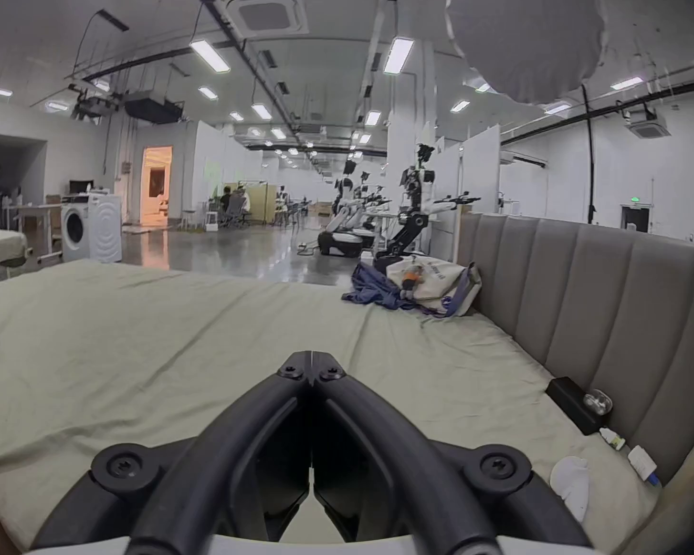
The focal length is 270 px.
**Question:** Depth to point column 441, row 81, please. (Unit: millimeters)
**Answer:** approximately 5738 mm

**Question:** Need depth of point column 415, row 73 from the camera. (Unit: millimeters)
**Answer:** approximately 5168 mm

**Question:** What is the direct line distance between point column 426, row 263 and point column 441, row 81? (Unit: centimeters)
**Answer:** approximately 728 cm

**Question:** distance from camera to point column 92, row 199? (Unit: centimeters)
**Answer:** approximately 191 cm

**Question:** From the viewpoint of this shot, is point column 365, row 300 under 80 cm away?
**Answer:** no

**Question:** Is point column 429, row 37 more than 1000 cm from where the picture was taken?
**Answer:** no

